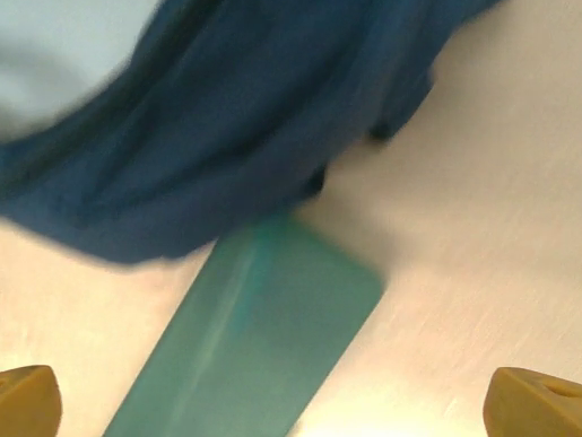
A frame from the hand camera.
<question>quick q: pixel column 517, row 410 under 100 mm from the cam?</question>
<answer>yes</answer>
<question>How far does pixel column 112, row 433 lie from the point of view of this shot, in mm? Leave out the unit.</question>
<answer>230</answer>
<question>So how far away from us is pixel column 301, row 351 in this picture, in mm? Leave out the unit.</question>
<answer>198</answer>
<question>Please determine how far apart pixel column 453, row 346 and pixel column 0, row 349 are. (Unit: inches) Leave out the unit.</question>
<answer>10.3</answer>
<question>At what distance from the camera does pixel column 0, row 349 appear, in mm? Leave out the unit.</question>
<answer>262</answer>
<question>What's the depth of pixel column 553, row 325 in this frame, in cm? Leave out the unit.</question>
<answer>17.0</answer>
